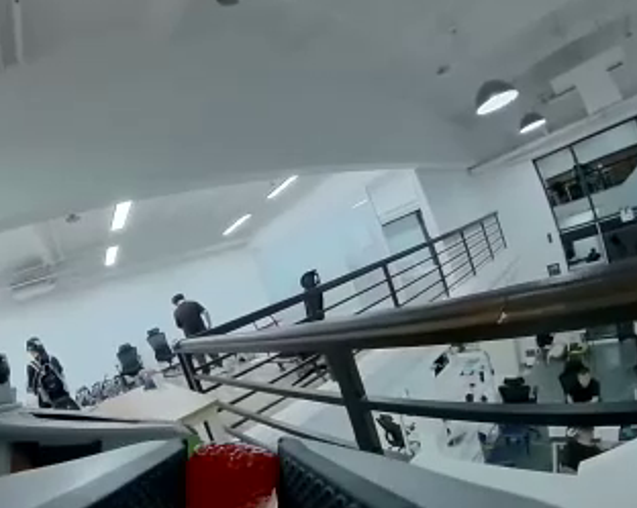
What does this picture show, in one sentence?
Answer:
A gripper holds a red strawberry in front of a railing, with a bright two-level office beyond it.
Checking: how far is pixel column 315, row 39 from my camera right now? Roughly is fine.
Answer:
3.2 m.
Work out how far pixel column 243, row 37 is from the camera's viewpoint. Roughly is fine.
Answer:
2.8 m.
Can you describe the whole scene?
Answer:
The view is tilted and looks out over a bright, white-walled office with a dark railing running across an upper level. People and office chairs can be seen on the upper level, and there are more desks and people on the floor below. At the bottom edge, grey gripper jaws hold something red with a bit of green.
how far apart the strawberry at column 229, row 484 and pixel column 182, row 58
Roughly is fine.
Answer:
3.2 m.
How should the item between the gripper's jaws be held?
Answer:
Gently, to avoid crushing it.
